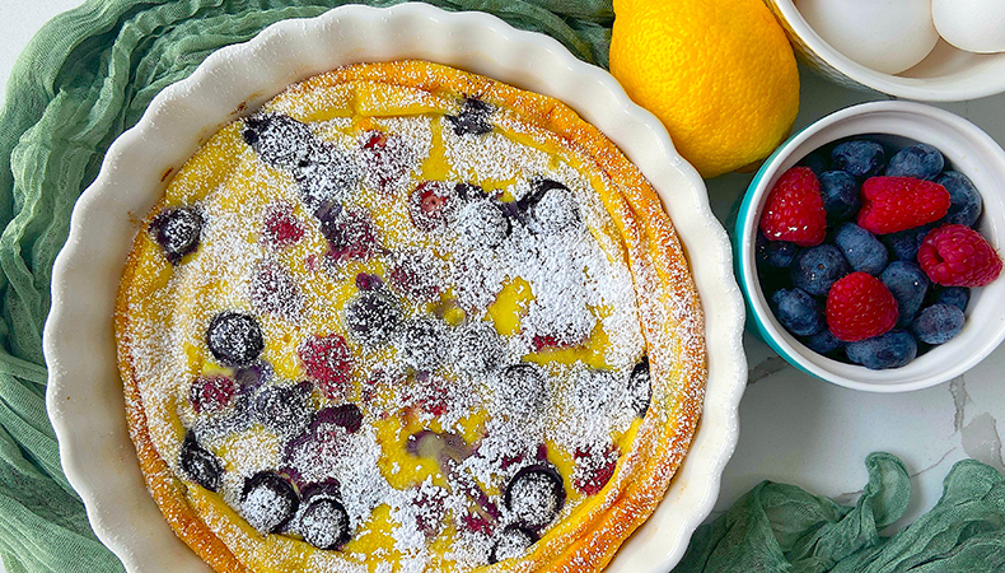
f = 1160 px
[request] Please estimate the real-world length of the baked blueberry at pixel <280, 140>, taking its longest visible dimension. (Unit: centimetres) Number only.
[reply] 2.2
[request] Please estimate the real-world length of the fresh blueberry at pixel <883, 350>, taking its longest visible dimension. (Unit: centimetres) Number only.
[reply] 2.0
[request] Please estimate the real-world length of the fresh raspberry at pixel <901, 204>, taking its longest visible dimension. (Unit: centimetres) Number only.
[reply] 2.6
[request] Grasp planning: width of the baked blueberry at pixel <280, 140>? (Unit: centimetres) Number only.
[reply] 1.5
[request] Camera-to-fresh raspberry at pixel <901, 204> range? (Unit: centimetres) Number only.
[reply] 33.4
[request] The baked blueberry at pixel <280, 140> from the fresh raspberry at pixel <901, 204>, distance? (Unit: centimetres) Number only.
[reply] 18.0
